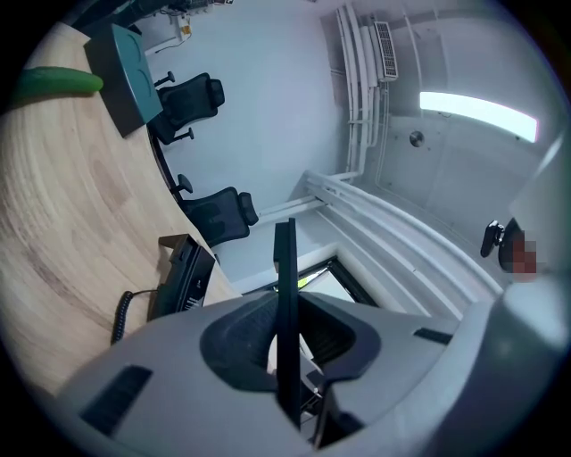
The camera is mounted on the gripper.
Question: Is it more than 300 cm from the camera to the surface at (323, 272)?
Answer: No.

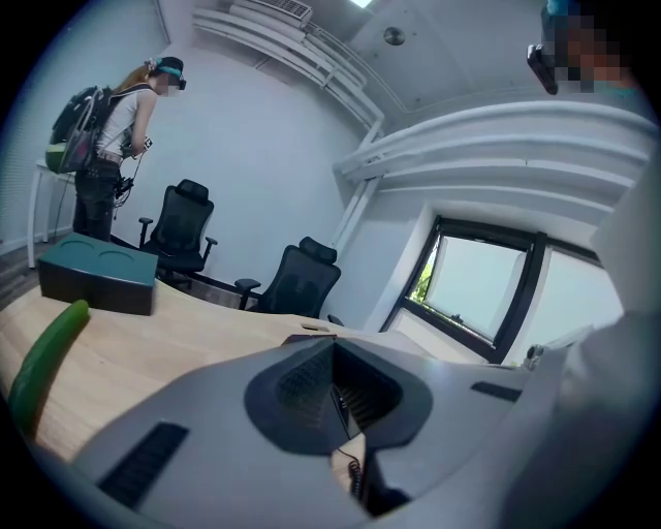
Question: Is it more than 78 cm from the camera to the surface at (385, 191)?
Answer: Yes.

